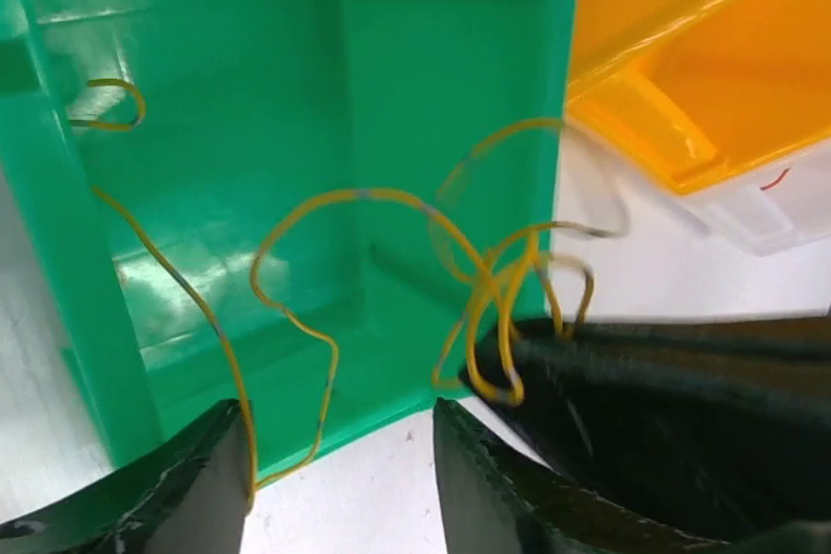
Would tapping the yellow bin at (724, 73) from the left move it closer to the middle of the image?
No

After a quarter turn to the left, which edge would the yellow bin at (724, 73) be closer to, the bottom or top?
Top

